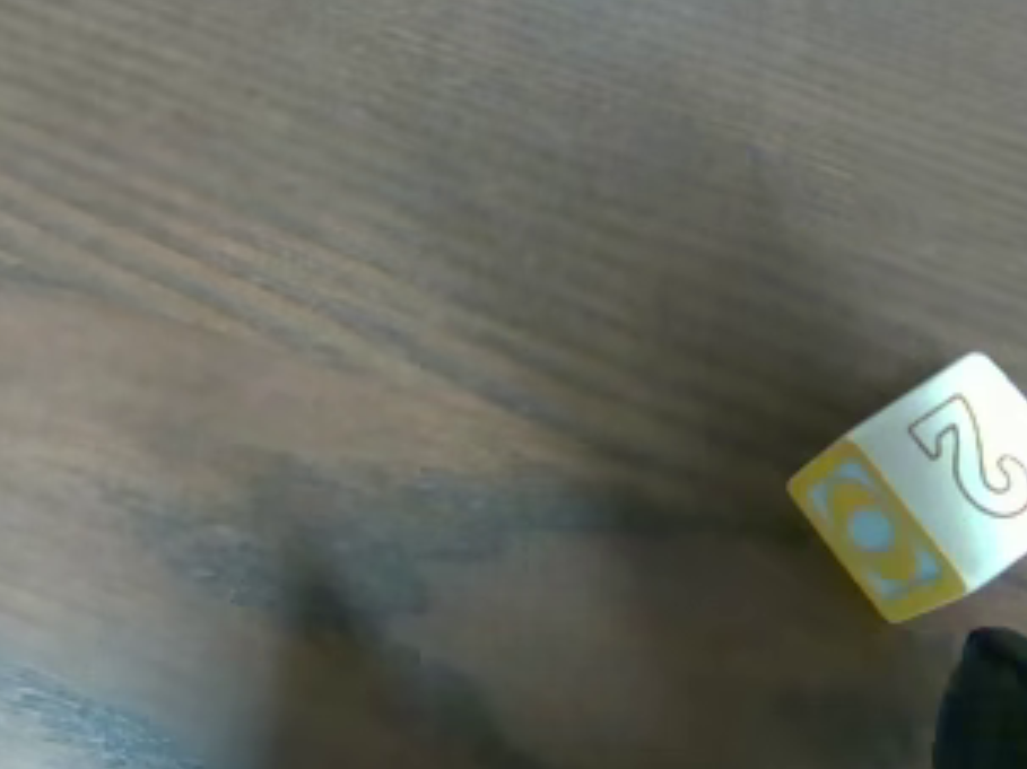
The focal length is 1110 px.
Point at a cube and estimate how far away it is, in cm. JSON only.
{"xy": [950, 482], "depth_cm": 17.1}
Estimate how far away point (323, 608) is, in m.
0.189
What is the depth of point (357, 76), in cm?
23.9
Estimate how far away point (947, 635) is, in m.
0.193
